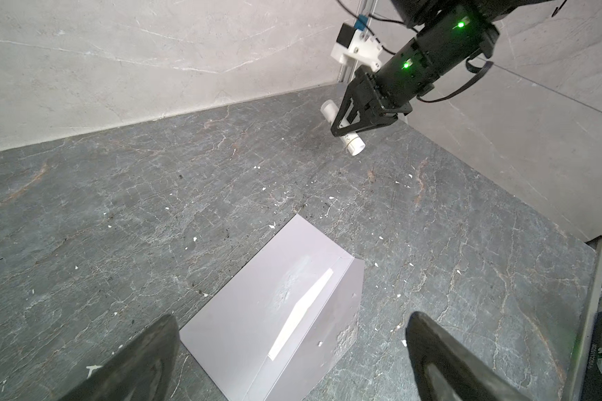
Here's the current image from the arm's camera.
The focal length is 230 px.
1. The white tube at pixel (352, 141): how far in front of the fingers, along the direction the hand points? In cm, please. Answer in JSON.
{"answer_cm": 31.8}
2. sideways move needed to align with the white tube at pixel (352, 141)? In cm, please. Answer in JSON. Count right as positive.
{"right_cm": 10.3}
